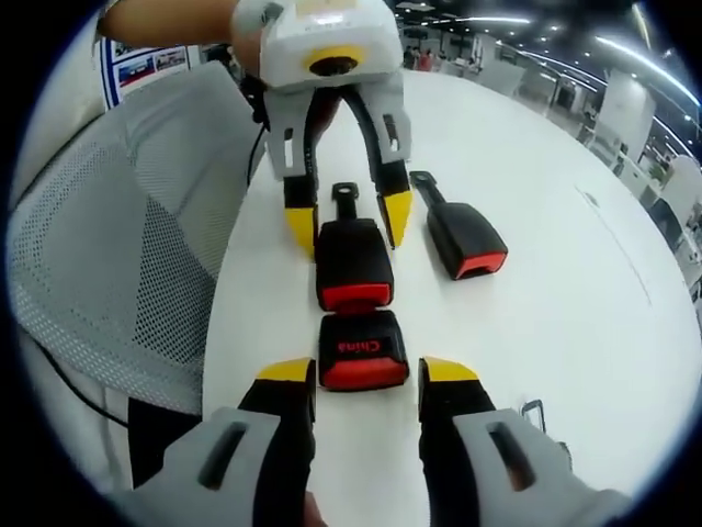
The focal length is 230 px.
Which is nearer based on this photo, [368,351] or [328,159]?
[368,351]

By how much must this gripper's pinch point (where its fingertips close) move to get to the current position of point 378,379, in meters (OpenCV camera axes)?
(0.008, 0.003, -0.003)

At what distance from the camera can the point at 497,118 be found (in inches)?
19.07

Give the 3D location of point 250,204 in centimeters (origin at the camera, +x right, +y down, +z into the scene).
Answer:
(-12.9, -7.4, 25.4)

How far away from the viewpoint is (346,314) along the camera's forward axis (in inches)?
5.74

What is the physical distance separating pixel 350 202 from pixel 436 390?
7.78 inches

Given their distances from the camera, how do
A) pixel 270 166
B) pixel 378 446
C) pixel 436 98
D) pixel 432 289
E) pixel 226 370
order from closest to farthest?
pixel 378 446
pixel 226 370
pixel 432 289
pixel 270 166
pixel 436 98

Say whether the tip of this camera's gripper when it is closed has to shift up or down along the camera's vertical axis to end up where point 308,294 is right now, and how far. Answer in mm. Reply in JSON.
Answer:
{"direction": "up", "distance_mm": 39}

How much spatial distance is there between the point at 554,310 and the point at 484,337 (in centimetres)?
10.1

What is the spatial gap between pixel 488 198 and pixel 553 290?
0.462 feet

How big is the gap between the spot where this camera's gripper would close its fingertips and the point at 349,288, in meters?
0.054

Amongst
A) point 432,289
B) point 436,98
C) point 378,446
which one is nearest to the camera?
point 378,446

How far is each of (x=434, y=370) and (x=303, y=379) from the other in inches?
2.23

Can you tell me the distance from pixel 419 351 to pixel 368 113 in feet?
0.553

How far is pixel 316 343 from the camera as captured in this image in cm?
15.7

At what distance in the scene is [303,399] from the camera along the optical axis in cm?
7.4

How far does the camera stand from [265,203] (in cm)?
25.5

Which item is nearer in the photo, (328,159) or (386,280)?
(386,280)

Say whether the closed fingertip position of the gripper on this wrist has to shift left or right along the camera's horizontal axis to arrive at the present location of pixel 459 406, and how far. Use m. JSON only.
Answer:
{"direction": "right", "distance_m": 0.032}

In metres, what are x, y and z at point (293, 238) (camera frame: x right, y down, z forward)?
(-0.062, -0.027, 0.220)

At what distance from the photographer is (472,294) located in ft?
0.601

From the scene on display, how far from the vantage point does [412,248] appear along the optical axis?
211 mm

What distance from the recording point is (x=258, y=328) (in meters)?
0.162

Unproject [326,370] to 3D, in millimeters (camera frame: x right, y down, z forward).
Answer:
(-18, 59, 122)

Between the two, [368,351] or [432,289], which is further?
[432,289]

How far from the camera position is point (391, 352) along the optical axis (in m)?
0.125

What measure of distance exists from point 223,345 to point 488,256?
0.717 feet
